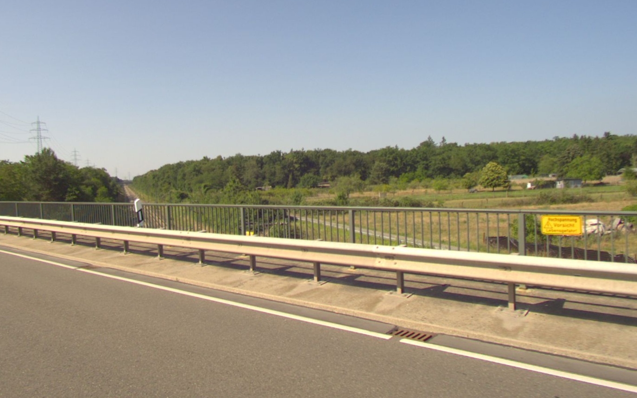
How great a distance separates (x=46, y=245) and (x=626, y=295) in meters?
14.2

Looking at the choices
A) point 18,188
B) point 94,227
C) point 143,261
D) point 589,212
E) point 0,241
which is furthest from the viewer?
point 589,212

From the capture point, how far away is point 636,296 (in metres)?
4.54

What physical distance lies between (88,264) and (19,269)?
1.68m

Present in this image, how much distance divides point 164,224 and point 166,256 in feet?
2.43

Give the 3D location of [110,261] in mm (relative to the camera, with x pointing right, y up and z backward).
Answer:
(-4855, -1429, -10339)

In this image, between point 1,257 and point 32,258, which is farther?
point 1,257

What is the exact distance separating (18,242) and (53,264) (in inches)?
198

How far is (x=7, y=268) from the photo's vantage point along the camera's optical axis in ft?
32.6

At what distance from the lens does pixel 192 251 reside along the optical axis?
812cm

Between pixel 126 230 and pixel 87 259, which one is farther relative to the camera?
pixel 126 230

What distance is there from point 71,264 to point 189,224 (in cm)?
299

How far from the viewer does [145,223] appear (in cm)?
1100

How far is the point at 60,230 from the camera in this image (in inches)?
480

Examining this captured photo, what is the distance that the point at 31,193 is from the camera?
67584 mm

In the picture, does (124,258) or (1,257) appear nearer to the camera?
(124,258)

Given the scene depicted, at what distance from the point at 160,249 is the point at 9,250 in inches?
298

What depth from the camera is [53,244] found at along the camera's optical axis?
13.7 meters

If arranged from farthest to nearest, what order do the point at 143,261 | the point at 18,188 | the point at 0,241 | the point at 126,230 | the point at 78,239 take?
1. the point at 18,188
2. the point at 0,241
3. the point at 126,230
4. the point at 78,239
5. the point at 143,261

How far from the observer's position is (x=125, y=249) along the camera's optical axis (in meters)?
9.37

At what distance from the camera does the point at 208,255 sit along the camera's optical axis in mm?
7869

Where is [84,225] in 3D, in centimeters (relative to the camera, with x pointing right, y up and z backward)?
(-703, -77, -1313)

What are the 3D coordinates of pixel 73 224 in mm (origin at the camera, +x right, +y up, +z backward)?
(-7511, -766, -13427)
